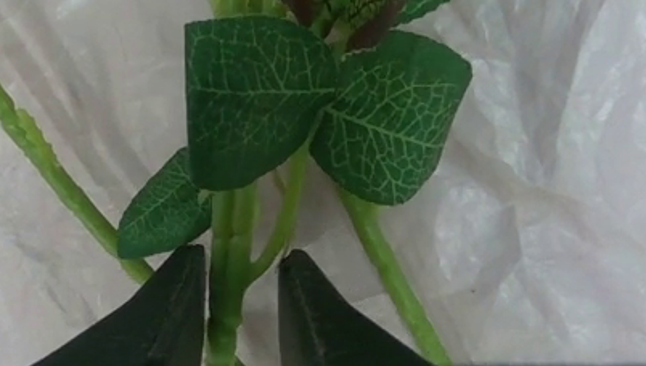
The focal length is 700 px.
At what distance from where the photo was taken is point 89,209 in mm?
149

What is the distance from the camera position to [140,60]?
15.3 centimetres

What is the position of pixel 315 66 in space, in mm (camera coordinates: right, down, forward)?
(-1, -19, 114)

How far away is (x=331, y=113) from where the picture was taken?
0.123 metres

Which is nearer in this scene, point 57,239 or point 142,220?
point 142,220

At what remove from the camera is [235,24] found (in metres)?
0.107

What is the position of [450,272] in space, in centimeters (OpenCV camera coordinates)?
(2.7, 1.9, 15.1)

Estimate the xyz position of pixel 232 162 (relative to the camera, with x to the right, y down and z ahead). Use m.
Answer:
(-0.016, -0.003, 0.116)

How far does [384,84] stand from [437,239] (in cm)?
4.3

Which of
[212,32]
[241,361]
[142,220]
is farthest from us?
[241,361]

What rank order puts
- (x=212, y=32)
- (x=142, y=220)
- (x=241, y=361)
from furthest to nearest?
(x=241, y=361)
(x=142, y=220)
(x=212, y=32)

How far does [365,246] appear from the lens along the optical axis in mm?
150

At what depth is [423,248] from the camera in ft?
0.495

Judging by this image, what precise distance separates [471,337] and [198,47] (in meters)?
0.088

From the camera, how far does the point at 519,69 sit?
0.139m

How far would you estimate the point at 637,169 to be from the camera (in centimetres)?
14.1

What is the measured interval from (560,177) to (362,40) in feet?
0.169

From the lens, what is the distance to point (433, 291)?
0.152m

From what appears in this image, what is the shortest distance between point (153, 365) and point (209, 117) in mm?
44

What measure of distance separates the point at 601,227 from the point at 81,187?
11.4 cm

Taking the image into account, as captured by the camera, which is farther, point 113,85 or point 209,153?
point 113,85

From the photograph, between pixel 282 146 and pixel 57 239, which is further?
pixel 57 239
